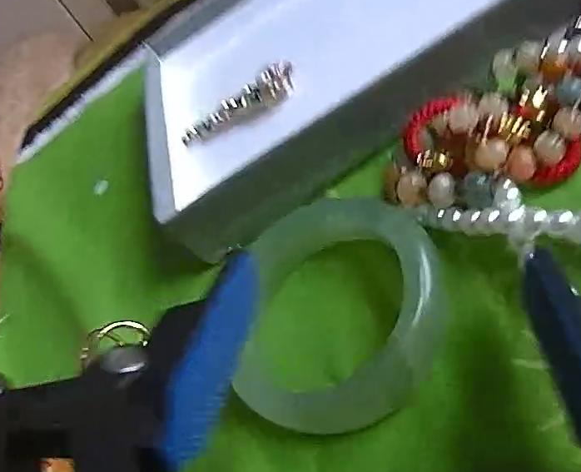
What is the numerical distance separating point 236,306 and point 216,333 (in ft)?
0.040

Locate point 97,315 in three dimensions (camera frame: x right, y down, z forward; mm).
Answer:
(-93, 41, 233)

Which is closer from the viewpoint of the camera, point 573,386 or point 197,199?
point 573,386

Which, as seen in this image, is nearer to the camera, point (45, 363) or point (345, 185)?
point (345, 185)

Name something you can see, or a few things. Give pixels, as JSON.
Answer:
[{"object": "pale green jade bangle", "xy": [348, 324]}]

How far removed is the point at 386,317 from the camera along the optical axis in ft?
0.526

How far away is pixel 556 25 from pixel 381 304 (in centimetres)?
13.2

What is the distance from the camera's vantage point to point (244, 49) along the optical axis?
0.296 metres

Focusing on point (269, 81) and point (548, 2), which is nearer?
point (548, 2)

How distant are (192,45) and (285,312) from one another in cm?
20.6

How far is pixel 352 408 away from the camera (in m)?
0.145

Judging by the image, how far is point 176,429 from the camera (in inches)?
2.96

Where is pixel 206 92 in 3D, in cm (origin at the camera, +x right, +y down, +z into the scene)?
(-5.1, -8.2, 29.1)

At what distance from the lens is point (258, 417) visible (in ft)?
0.547

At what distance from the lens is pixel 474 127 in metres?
0.155

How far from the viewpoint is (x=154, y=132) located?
24.1cm

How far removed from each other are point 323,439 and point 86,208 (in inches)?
8.54

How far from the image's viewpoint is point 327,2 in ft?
0.908
